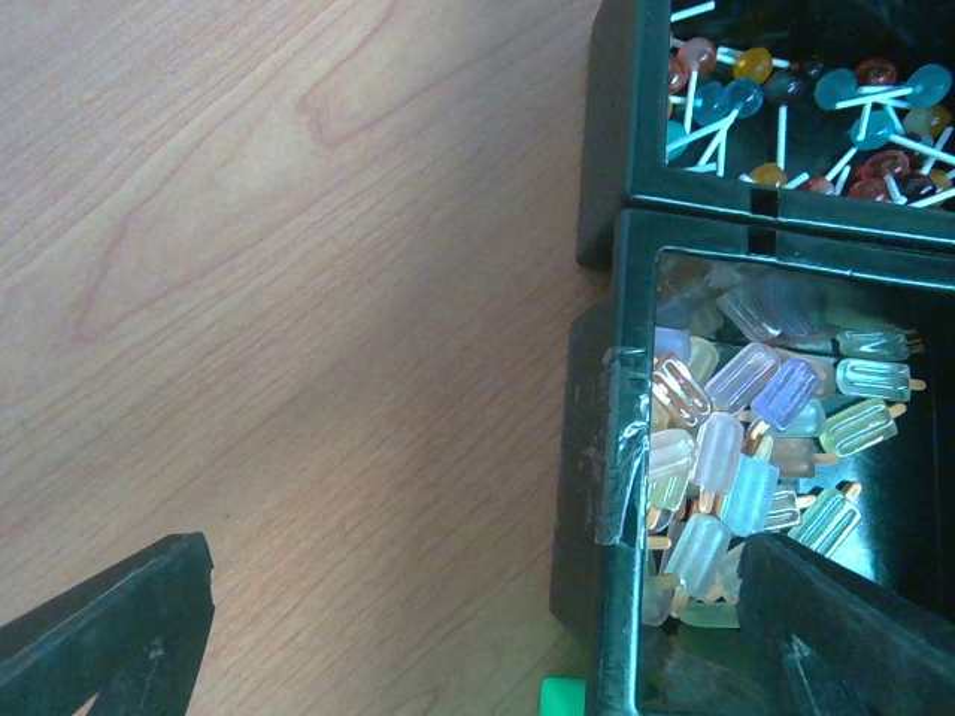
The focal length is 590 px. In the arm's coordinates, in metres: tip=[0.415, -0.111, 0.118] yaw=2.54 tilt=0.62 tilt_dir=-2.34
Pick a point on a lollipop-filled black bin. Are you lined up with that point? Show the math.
Lollipop-filled black bin: pixel (840, 33)
Spot straight below the gripper: (441, 516)
Error right in the image ≈ 0.153 m
Error up in the image ≈ 0.182 m
Image right, in the arm's axes = (cos(yaw), sin(yaw)) = (cos(2.54), sin(2.54)) = (-0.824, 0.566)
Image up, in the arm's axes = (-sin(yaw), cos(yaw)) = (-0.566, -0.824)
Move = error right × image right + error up × image up = 0.153 × (-0.824, 0.566) + 0.182 × (-0.566, -0.824) = (-0.229, -0.063) m
Target = tip + move = (0.415, -0.111) + (-0.229, -0.063) = (0.186, -0.174) m
Length of the move = √((-0.229)² + (-0.063)²) = 0.238 m
Lined up (within 0.02 m)? 0.238 ≥ 0.02, so no
